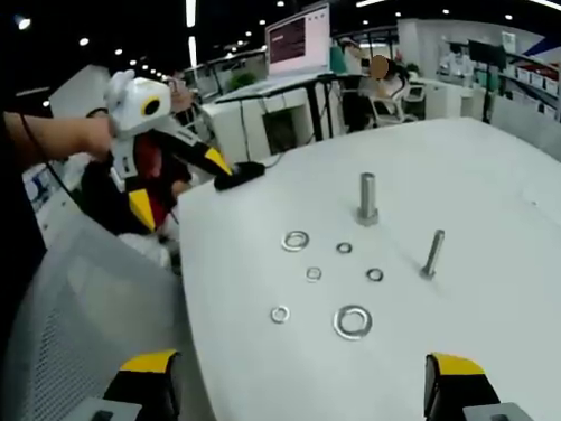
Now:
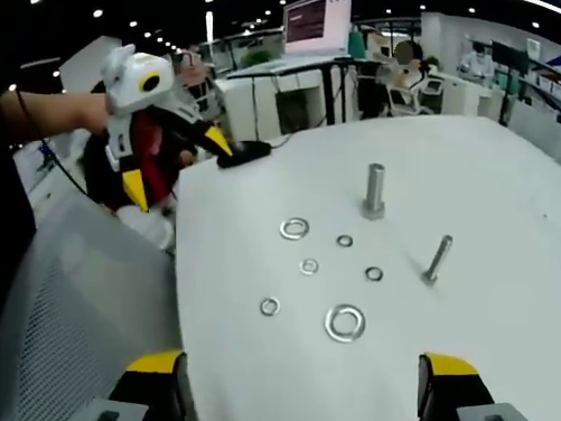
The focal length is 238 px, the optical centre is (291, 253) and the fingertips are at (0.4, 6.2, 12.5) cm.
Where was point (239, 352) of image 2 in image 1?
[253, 359]
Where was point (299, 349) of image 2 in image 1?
[311, 351]
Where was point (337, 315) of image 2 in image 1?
[344, 315]
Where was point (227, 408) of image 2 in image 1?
[245, 413]
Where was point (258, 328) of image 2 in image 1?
[270, 335]
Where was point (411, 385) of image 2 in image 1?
[418, 383]
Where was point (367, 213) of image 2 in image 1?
[362, 220]
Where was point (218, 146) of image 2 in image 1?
[218, 166]
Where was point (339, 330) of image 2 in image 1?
[347, 328]
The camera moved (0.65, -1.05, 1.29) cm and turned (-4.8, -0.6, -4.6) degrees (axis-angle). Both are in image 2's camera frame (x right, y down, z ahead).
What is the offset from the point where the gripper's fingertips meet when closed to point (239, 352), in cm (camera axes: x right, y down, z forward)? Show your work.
Same point in image 1: (253, 359)
Lens distortion: small
With the camera's turn undone = (253, 359) rotated by (4.8, 0.6, 4.6) degrees = (249, 333)
Shift in y = 333 - 352 = -19 px
Pixels from centre = 333 - 253 = 80 px
Depth = (focal length · move down - pixels from centre · move ahead) / shift = (238 · (-1.05) - 80 · 1.29) / (-19) = (-249.9 - 103.2) / (-19) = -353.1 / (-19) = 18.6 cm
Right of the camera ≈ -4.5 cm
Down from the camera ≈ 8.3 cm
Offset = (right, down, depth) - fingertips = (-4.5, 8.3, 18.6) - (0.4, 6.2, 12.5) = (-4.9, 2.1, 6.1) cm
Between the fingers? no
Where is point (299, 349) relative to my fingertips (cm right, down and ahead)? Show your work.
Same point in image 1: (311, 351)
Lens distortion: small
With the camera's turn undone = (311, 351) rotated by (4.8, 0.6, 4.6) degrees = (306, 330)
Shift in y = 330 - 349 = -19 px
Pixels from centre = 330 - 253 = 77 px
Depth = (focal length · move down - pixels from centre · move ahead) / shift = (238 · (-1.05) - 77 · 1.29) / (-19) = (-249.9 - 99.33) / (-19) = -349.23 / (-19) = 18.4 cm
Right of the camera ≈ 0.6 cm
Down from the camera ≈ 7.9 cm
Offset = (right, down, depth) - fingertips = (0.6, 7.9, 18.4) - (0.4, 6.2, 12.5) = (0.2, 1.7, 5.9) cm
Between the fingers? no
